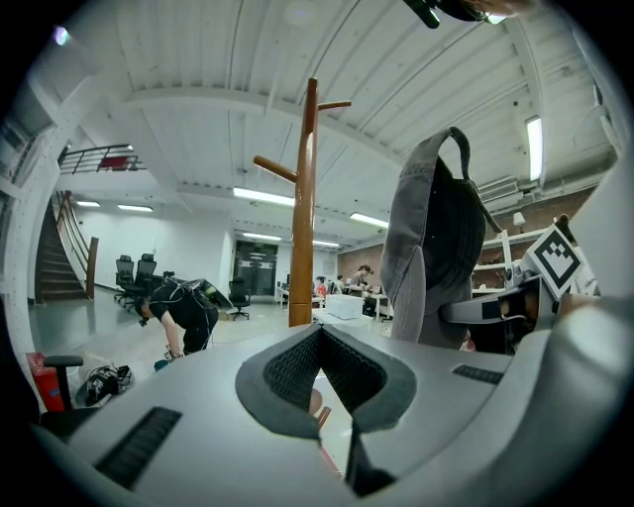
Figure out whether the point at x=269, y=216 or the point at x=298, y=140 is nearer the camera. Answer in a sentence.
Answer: Of the point at x=298, y=140 and the point at x=269, y=216, the lower depth value goes to the point at x=298, y=140.
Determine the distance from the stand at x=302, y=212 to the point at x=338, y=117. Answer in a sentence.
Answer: A string stretched from the stand at x=302, y=212 to the point at x=338, y=117 would measure 172 cm.
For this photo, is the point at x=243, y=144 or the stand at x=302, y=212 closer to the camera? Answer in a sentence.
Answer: Depth-wise, of the point at x=243, y=144 and the stand at x=302, y=212, the nearer is the stand at x=302, y=212.
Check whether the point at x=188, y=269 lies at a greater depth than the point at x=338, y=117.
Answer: yes
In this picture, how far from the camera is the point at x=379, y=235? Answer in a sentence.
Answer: The depth at the point at x=379, y=235 is 459 cm.
